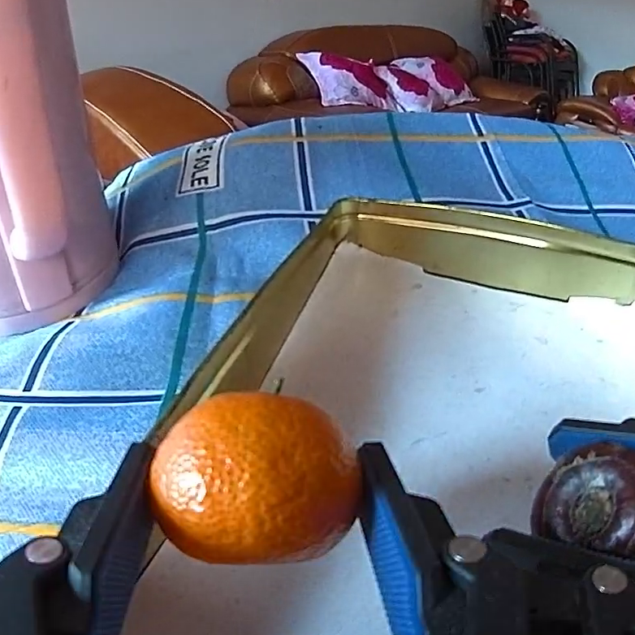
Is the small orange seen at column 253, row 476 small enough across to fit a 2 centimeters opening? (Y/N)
N
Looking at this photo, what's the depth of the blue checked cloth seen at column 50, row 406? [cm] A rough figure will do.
It's roughly 23 centimeters from the lens.
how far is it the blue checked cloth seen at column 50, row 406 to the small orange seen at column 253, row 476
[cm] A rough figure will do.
My estimate is 17 centimeters.
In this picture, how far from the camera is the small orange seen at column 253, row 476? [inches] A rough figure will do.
Approximately 4 inches.
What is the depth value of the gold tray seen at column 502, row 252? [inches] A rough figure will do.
Roughly 10 inches from the viewpoint.
